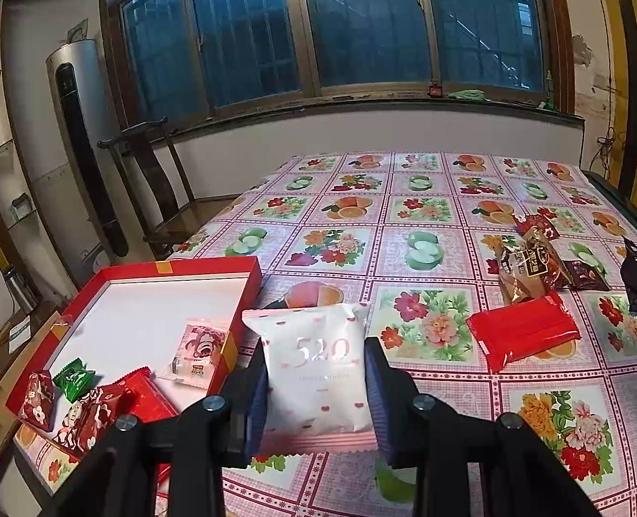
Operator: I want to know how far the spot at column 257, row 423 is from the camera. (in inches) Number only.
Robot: 2.9
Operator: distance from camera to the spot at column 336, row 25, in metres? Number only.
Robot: 1.152
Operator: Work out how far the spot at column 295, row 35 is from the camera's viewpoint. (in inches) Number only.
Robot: 47.2
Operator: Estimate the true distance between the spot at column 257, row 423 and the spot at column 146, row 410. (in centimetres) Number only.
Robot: 17.3
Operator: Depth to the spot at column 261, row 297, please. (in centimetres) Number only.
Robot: 32.6
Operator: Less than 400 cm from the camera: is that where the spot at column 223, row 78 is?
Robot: yes
